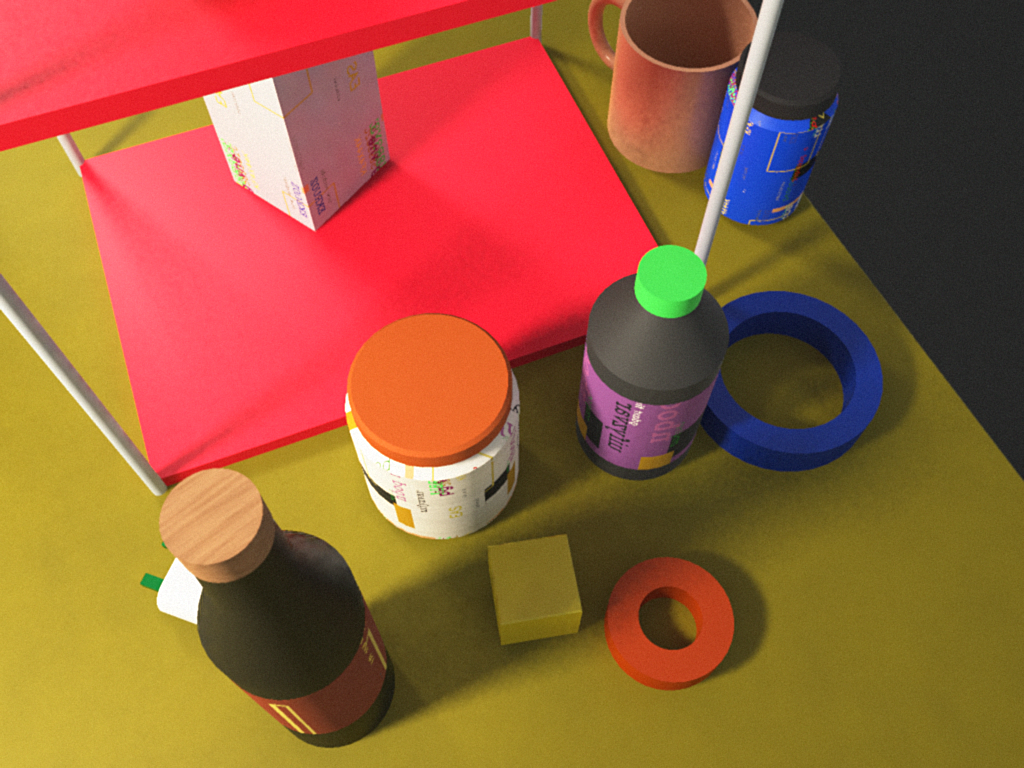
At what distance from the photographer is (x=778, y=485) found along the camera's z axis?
0.541 meters

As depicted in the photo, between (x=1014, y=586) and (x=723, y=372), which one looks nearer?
(x=1014, y=586)

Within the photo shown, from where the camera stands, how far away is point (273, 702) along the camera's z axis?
1.243ft

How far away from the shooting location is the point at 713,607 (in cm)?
48.9

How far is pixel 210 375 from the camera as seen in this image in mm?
563

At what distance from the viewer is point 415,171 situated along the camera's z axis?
25.06 inches

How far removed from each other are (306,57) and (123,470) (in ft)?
0.991

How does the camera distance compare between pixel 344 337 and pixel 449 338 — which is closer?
pixel 449 338

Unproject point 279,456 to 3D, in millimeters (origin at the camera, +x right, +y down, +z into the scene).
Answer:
(-130, 41, 550)

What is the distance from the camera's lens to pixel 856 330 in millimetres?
562

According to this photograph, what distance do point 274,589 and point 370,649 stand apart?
101 millimetres

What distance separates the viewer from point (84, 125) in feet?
1.062

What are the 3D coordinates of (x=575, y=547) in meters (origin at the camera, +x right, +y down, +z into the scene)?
(0.034, 0.087, 0.524)

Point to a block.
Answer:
(534, 589)

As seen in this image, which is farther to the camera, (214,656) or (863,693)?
(863,693)

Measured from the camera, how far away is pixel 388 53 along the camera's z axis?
0.703 m

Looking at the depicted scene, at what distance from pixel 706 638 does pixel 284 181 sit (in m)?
0.353

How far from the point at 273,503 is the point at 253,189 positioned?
8.29 inches
